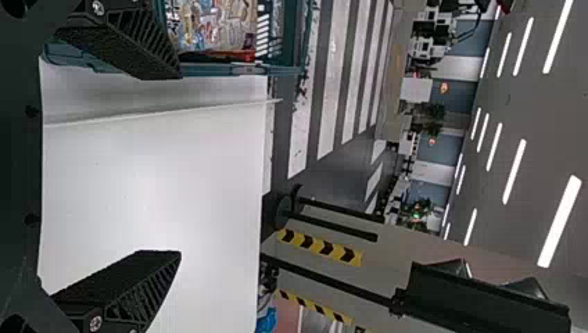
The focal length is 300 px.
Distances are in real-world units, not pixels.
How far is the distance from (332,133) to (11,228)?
3697mm

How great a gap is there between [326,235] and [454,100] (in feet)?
43.820

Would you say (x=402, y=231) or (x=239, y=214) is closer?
(x=239, y=214)

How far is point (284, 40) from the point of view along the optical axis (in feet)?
1.601

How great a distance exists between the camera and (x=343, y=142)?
4325 millimetres

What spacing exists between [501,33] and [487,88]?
1.780 metres

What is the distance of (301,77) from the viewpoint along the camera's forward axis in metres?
2.640

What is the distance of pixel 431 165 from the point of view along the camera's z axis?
47.970 feet

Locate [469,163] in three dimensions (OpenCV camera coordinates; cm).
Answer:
(635.9, -7.4, 1085.3)

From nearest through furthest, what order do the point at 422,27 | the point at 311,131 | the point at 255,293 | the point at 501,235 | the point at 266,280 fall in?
the point at 255,293
the point at 266,280
the point at 311,131
the point at 501,235
the point at 422,27

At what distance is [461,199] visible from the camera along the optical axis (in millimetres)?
10741

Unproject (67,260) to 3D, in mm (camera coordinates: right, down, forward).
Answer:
(-278, 117, 365)

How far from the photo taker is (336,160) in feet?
13.668

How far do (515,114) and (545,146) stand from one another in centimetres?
233.9

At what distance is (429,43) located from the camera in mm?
8076

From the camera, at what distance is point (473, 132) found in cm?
1153.5

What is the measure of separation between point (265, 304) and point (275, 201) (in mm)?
960

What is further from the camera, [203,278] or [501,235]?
[501,235]

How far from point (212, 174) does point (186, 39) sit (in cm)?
29.4

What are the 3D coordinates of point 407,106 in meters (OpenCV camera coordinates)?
(3.538, -1.850, 9.412)

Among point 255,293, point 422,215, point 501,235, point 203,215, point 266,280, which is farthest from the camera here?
point 422,215

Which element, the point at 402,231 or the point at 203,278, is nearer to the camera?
the point at 203,278

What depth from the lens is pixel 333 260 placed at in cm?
262.5
